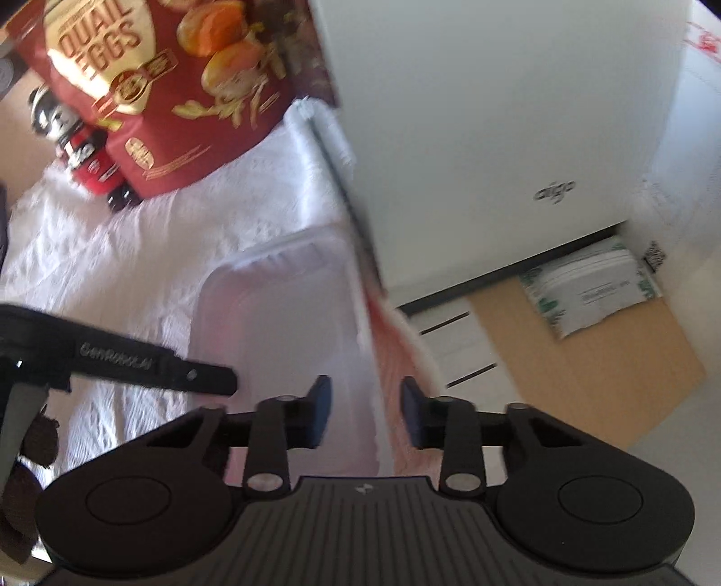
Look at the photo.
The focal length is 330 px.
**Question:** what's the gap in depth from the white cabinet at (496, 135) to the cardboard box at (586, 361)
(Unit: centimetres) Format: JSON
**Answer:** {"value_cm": 5.2}

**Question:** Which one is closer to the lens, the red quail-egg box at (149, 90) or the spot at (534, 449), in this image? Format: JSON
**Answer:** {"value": "spot at (534, 449)"}

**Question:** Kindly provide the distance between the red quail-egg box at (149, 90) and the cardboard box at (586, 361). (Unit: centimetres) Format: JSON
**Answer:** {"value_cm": 46.7}

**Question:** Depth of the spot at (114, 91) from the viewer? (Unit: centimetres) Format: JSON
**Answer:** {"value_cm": 23.0}

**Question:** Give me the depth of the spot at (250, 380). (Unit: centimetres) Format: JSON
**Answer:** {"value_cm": 19.8}

